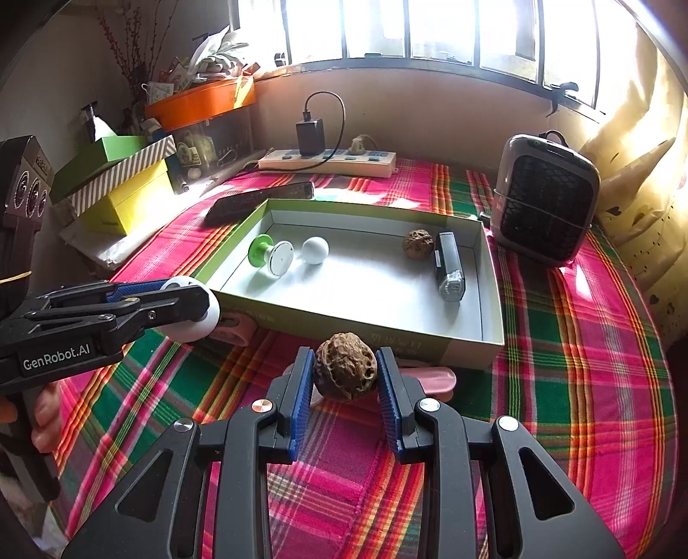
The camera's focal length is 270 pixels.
Can you tell me whether the spot at (x=196, y=307) or the spot at (x=135, y=235) is closer to the camera?
=> The spot at (x=196, y=307)
Compute the depth of the spot at (x=353, y=164) in camera coordinates.
=> Approximately 40.2 cm
Give me the direct distance from the spot at (x=397, y=474) to the spot at (x=299, y=71).
=> Approximately 69.9 cm
Which one is more in the foreground, the spot at (x=397, y=474) or the spot at (x=244, y=99)?
=> The spot at (x=397, y=474)
